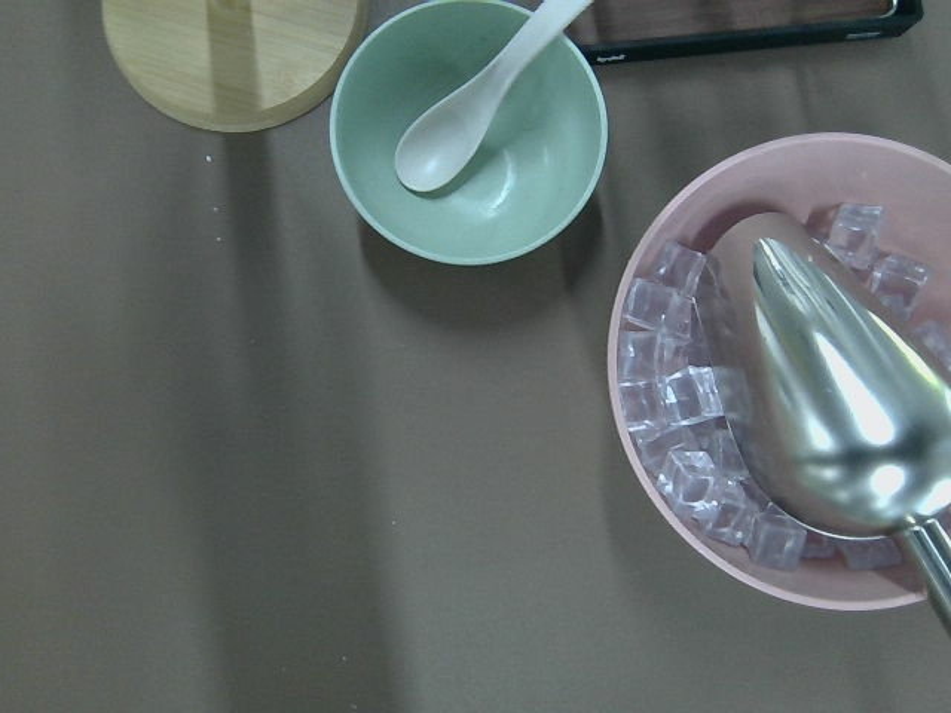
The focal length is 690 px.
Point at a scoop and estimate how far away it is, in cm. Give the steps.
Pixel: (837, 400)
Edges: (772, 498), (923, 347)
Size in the image = √((923 − 772)² + (498 − 347)²) = 214 px
True size ≈ 9.0 cm
Depth = focal length × true size / size in the image = 690 × 9.0 / 214 = 29.0 cm
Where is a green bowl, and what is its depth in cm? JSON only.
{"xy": [532, 171], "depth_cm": 38.2}
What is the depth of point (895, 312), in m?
0.34
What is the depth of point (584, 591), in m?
0.37
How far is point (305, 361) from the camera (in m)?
0.38
